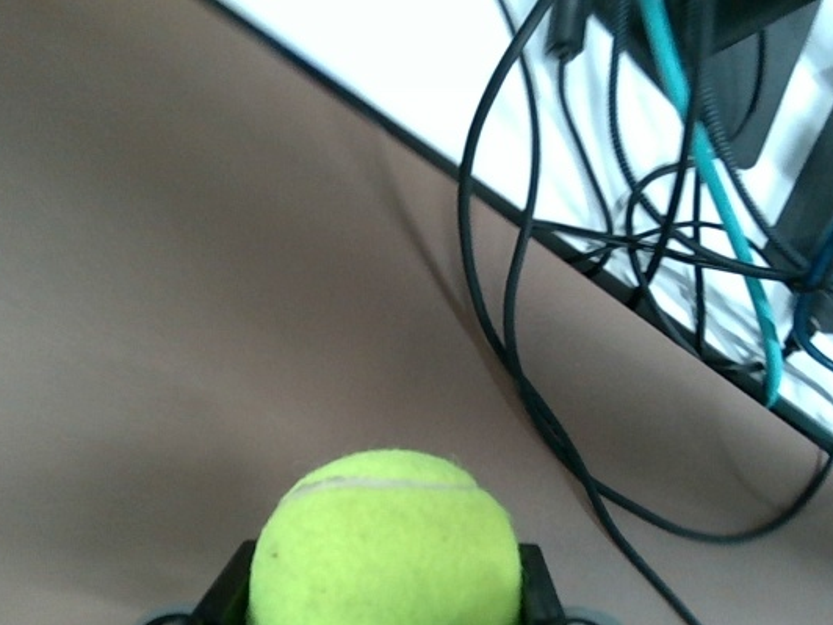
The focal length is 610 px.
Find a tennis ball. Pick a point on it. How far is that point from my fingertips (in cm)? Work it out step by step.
Where the fingertips would meet: at (394, 572), depth ≈ 16.4 cm
Tennis ball: at (387, 569), depth ≈ 12.7 cm
Forward = object depth - fingertip depth = 12.7 - 16.4 = -3.7 cm
Right of the fingertips ≈ 0.1 cm
Down from the fingertips ≈ -1.4 cm
Distance = sqrt(forward^2 + right^2 + down^2) = sqrt((-3.7)^2 + 0.1^2 + (-1.4)^2) = 4.0 cm
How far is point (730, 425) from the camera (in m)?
0.324
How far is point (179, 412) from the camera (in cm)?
19.3
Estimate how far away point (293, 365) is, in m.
0.212
